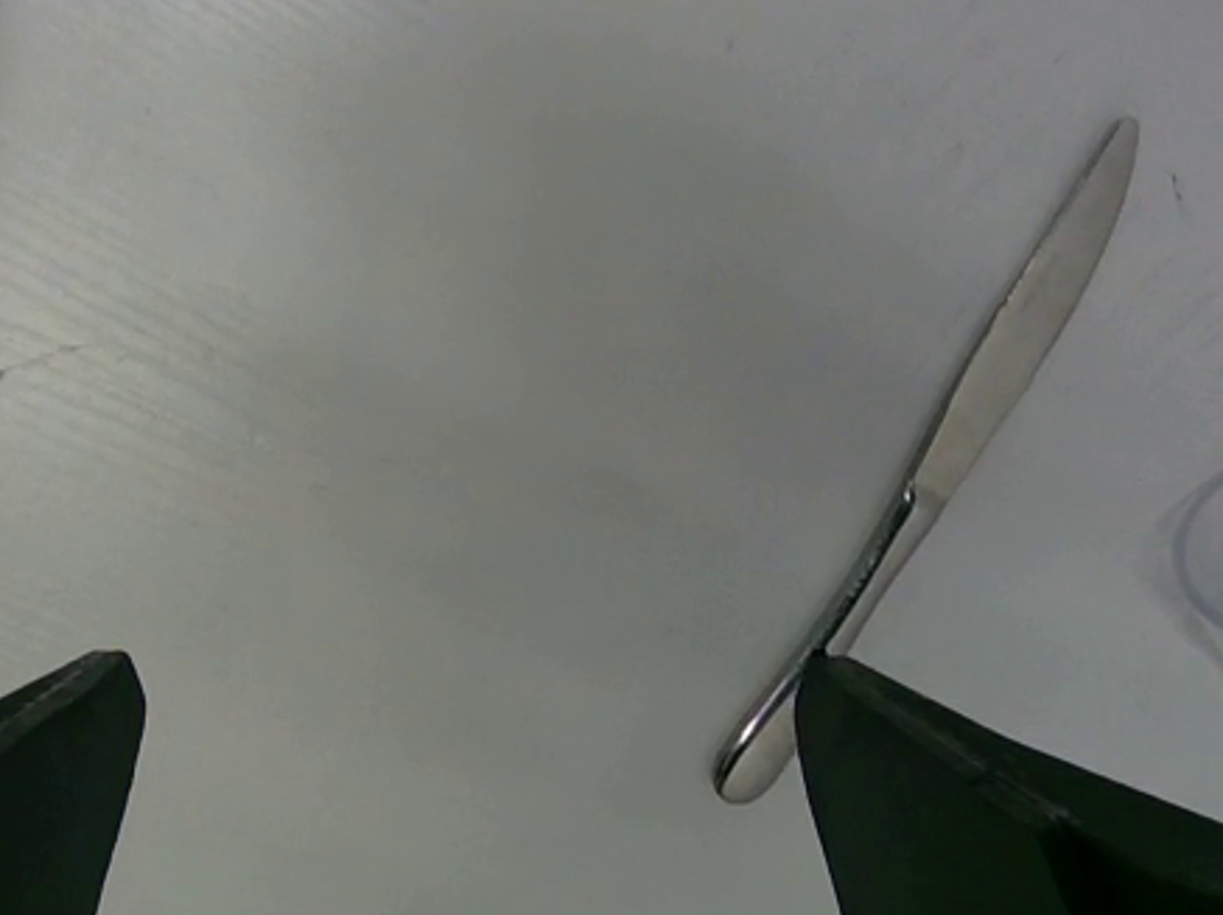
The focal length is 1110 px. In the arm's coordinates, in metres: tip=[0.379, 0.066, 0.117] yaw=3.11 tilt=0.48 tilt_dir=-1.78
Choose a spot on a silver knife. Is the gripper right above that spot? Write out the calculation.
Silver knife: pixel (1039, 303)
Where the gripper would land: (423, 427)
Error right in the image ≈ 0.142 m
Error up in the image ≈ 0.026 m
Image right, in the arm's axes = (cos(yaw), sin(yaw)) = (cos(3.11), sin(3.11)) = (-1.000, 0.032)
Image up, in the arm's axes = (-sin(yaw), cos(yaw)) = (-0.032, -1.000)
Move = error right · image right + error up · image up = 0.142 · (-1.000, 0.032) + 0.026 · (-0.032, -1.000) = (-0.143, -0.021) m
New position = tip + move = (0.379, 0.066) + (-0.143, -0.021) = (0.236, 0.045) m
Distance to move = √((-0.143)² + (-0.021)²) = 0.145 m
Lined up (within 0.02 m)? 0.145 ≥ 0.02, so no
